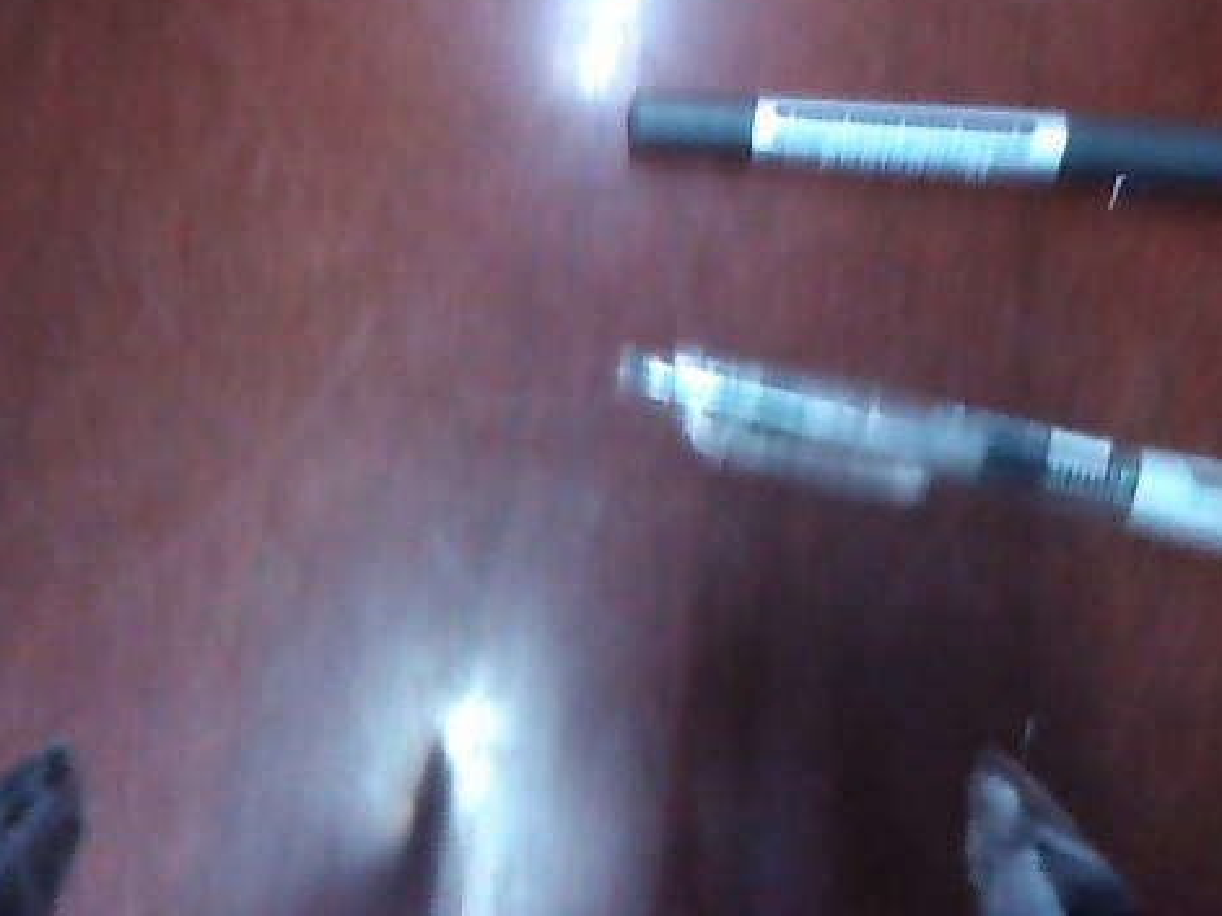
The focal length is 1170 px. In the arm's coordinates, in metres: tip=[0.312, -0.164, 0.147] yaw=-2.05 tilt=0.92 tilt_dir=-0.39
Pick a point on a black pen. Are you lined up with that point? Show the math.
Black pen: pixel (888, 138)
Spot straight below the gripper: (637, 828)
Error right in the picture ≈ 0.045 m
Error up in the picture ≈ 0.118 m
Picture right, in the arm's axes = (cos(yaw), sin(yaw)) = (cos(-2.05), sin(-2.05)) = (-0.461, -0.887)
Picture up, in the arm's axes = (-sin(yaw), cos(yaw)) = (0.887, -0.461)
Move = error right × picture right + error up × picture up = 0.045 × (-0.461, -0.887) + 0.118 × (0.887, -0.461) = (0.084, -0.094) m
Target = tip + move = (0.312, -0.164) + (0.084, -0.094) = (0.396, -0.258) m
Distance to move = √(0.084² + (-0.094)²) = 0.126 m
Lined up (within 0.02 m)? 0.126 ≥ 0.02, so no
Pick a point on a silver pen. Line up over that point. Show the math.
Silver pen: pixel (826, 432)
Spot straight below the gripper: (637, 828)
Error right in the picture ≈ 0.031 m
Error up in the picture ≈ 0.064 m
Picture right, in the arm's axes = (cos(yaw), sin(yaw)) = (cos(-2.05), sin(-2.05)) = (-0.461, -0.887)
Picture up, in the arm's axes = (-sin(yaw), cos(yaw)) = (0.887, -0.461)
Move = error right × picture right + error up × picture up = 0.031 × (-0.461, -0.887) + 0.064 × (0.887, -0.461) = (0.042, -0.057) m
Target = tip + move = (0.312, -0.164) + (0.042, -0.057) = (0.354, -0.221) m
Distance to move = √(0.042² + (-0.057)²) = 0.071 m
Lined up to begin with (within 0.02 m)? 0.071 ≥ 0.02, so no
